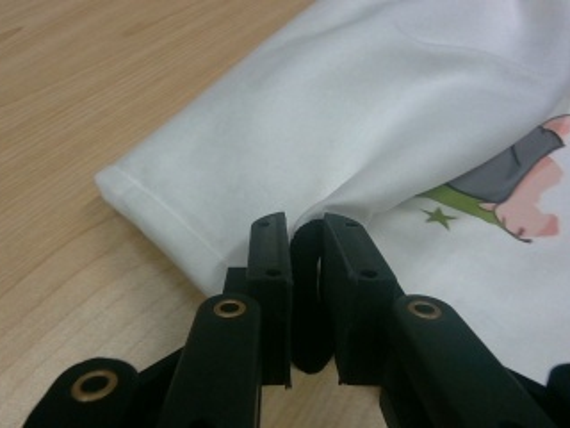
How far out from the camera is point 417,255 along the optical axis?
0.468 feet

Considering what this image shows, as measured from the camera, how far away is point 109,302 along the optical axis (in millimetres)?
134

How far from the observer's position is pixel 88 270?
140 millimetres

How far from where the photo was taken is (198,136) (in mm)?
152

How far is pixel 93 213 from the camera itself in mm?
154

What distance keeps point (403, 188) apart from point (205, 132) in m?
0.079

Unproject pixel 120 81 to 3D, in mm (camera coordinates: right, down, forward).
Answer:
(-88, -71, 201)

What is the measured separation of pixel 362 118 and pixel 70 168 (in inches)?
5.04

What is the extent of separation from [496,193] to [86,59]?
21.9cm

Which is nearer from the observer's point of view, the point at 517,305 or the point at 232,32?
the point at 517,305

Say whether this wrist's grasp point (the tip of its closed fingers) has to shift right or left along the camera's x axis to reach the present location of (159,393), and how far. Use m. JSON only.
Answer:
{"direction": "left", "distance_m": 0.024}

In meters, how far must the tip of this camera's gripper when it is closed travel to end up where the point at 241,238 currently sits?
0.017

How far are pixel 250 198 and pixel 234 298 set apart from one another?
0.202 ft

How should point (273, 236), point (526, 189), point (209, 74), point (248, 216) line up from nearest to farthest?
point (273, 236), point (248, 216), point (526, 189), point (209, 74)

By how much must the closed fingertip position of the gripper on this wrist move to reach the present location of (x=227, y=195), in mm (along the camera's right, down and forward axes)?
(-23, -14, 16)

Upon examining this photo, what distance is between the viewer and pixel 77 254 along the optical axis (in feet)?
0.469

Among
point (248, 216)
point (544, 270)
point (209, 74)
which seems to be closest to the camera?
point (248, 216)

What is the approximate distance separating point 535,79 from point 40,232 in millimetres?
226

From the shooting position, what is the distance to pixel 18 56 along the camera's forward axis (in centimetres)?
20.9

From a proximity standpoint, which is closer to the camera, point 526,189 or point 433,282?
point 433,282

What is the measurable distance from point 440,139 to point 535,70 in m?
0.076

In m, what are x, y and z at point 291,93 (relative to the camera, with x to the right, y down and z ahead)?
(0.002, -0.051, 0.166)

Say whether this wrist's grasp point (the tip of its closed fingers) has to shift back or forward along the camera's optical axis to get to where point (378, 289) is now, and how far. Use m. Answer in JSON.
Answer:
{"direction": "back", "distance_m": 0.042}

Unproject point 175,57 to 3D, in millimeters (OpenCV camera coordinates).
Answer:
(-62, -88, 214)

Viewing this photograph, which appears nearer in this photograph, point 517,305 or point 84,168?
point 517,305

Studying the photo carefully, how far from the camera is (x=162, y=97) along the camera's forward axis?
195mm

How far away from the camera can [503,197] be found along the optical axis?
0.169 meters
